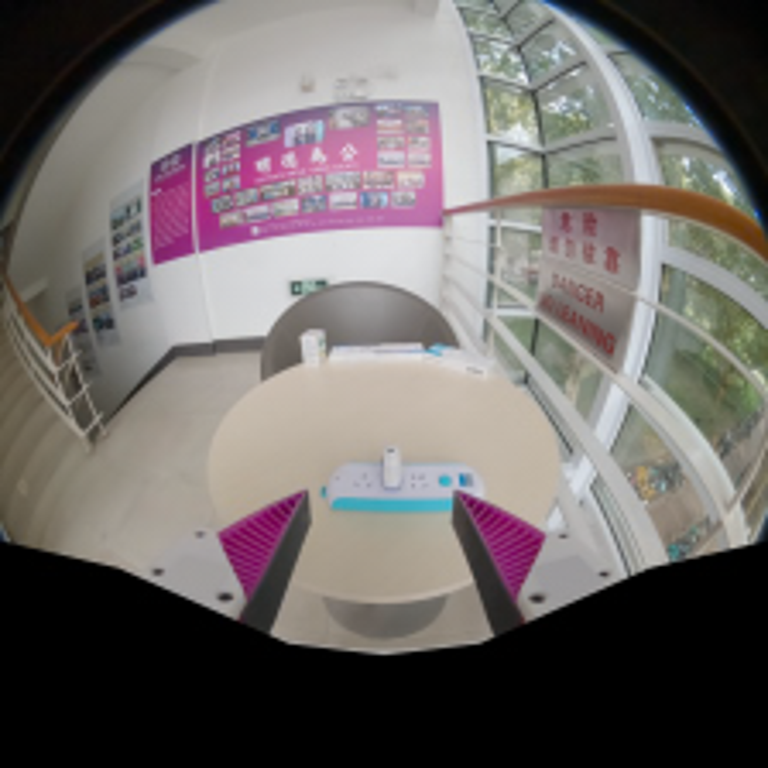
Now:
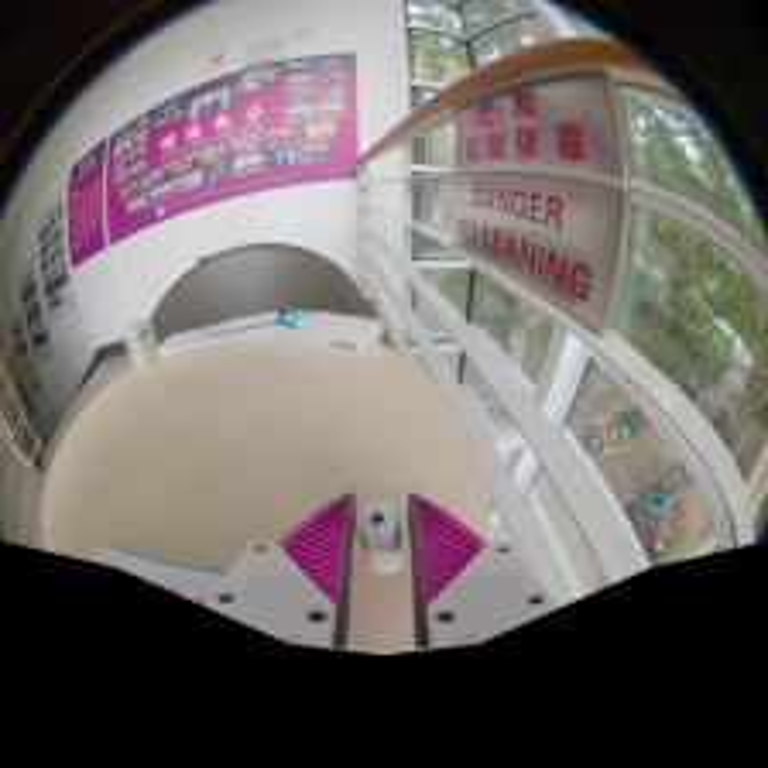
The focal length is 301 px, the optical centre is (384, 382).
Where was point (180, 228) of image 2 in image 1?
[275, 249]
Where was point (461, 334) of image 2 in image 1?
[535, 373]
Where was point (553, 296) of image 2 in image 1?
[595, 351]
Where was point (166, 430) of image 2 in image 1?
[365, 406]
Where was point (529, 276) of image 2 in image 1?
[582, 337]
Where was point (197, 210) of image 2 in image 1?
[293, 236]
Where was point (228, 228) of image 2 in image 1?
[322, 258]
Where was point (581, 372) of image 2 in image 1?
[623, 416]
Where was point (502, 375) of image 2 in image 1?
[562, 401]
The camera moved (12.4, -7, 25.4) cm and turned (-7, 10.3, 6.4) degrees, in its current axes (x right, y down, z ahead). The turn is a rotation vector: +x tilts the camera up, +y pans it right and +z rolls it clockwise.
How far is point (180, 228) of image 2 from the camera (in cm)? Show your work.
Match in image 1: (275, 249)
Lens distortion: too large to triangulate
Estimated depth ≈ 165.3 cm
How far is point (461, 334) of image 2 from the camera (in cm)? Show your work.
Match in image 1: (535, 373)
Lens distortion: too large to triangulate
Estimated depth ≈ 61.3 cm
